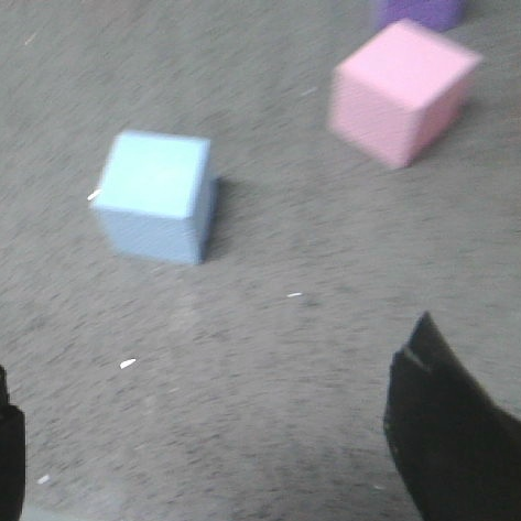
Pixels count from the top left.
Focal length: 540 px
| forward gripper travel left to the blue block at <154, 203> | 21 cm. |
| required lateral move for the blue block at <154, 203> | Left. |
